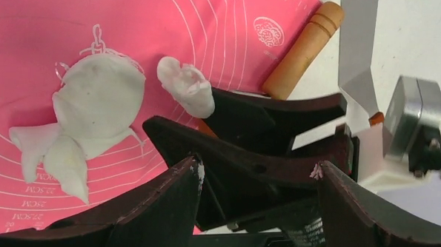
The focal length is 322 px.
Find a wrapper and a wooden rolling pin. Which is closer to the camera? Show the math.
Wrapper: at (98, 103), depth ≈ 23.0 cm
Wooden rolling pin: at (301, 52), depth ≈ 32.5 cm
Comparison: 23.0 < 32.5
Closer: wrapper
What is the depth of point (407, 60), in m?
0.54
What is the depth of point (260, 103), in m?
0.24
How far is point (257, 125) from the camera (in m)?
0.24
